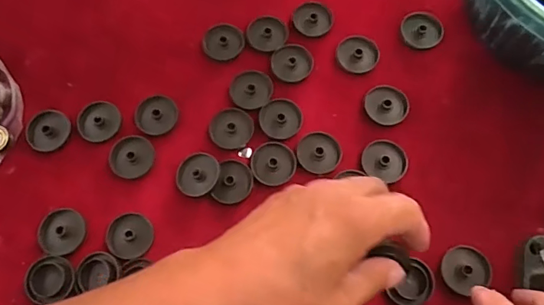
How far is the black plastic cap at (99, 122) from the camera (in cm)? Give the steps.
Endpoints: (76, 121), (121, 121)
Real size ≈ 3.5 cm
Size in the image = 121 − 76 = 45 px
Focal length ≈ 470 px
Distance = focal length × real size ÷ size in the image = 470 × 3.5 ÷ 45 = 36.6 cm
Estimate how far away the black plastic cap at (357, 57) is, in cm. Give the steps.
Endpoints: (335, 54), (379, 54)
Real size ≈ 3.6 cm
Size in the image = 379 − 335 = 44 px
Distance = focal length × real size ÷ size in the image = 470 × 3.6 ÷ 44 = 38.5 cm
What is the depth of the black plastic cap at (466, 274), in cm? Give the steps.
Endpoints: (440, 271), (491, 271)
Real size ≈ 3.5 cm
Size in the image = 491 − 440 = 51 px
Distance = focal length × real size ÷ size in the image = 470 × 3.5 ÷ 51 = 32.3 cm
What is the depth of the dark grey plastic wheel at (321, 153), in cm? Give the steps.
Endpoints: (295, 153), (342, 153)
Real size ≈ 3.5 cm
Size in the image = 342 − 295 = 47 px
Distance = focal length × real size ÷ size in the image = 470 × 3.5 ÷ 47 = 35.0 cm
